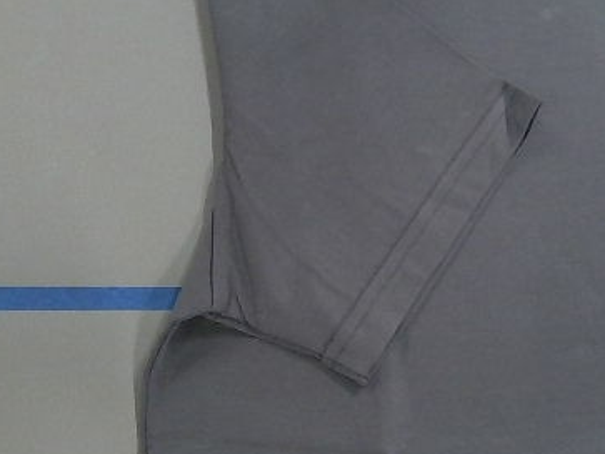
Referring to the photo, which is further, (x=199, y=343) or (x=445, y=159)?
(x=445, y=159)

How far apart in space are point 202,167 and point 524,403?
181 mm

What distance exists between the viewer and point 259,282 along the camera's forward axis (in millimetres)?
339

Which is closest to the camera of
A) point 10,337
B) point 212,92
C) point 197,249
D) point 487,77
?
point 10,337

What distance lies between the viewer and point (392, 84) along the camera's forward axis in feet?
1.257

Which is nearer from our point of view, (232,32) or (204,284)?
(204,284)

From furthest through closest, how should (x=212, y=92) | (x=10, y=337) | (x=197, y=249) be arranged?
(x=212, y=92) > (x=197, y=249) > (x=10, y=337)

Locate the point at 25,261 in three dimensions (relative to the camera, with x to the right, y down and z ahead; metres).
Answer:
(-0.115, 0.014, 0.328)

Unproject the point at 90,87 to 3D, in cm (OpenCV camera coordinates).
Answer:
(-9.5, -6.2, 35.7)

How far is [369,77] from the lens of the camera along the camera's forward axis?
38.2 centimetres

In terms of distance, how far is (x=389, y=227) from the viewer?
35.9 cm

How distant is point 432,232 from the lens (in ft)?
1.190

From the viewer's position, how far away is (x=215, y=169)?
35.6 cm

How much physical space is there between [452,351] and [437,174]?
85 mm

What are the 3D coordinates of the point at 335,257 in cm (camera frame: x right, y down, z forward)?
(1.5, 1.4, 34.9)

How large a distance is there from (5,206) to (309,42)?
159mm

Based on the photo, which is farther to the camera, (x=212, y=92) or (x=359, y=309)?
(x=212, y=92)

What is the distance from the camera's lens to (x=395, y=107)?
37.9 centimetres

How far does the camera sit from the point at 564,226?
37.8 centimetres

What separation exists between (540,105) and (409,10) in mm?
82

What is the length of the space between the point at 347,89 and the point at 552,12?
0.415ft

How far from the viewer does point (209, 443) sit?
0.317 meters

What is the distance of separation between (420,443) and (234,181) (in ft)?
0.469
